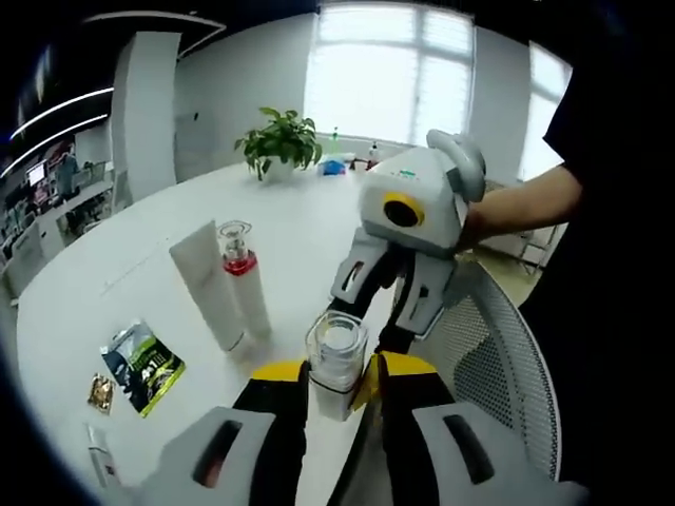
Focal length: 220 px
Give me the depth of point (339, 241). It's about 0.55m away.
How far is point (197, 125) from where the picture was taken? Close to 2.42m.
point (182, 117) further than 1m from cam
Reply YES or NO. YES
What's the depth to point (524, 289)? Somewhere near 1.69m.
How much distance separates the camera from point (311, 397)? Estimated at 0.23m.
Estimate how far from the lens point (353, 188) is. Approximately 0.98m.
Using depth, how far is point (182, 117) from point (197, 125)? That's roughly 0.44m.
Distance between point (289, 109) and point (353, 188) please About 1.91m apart.
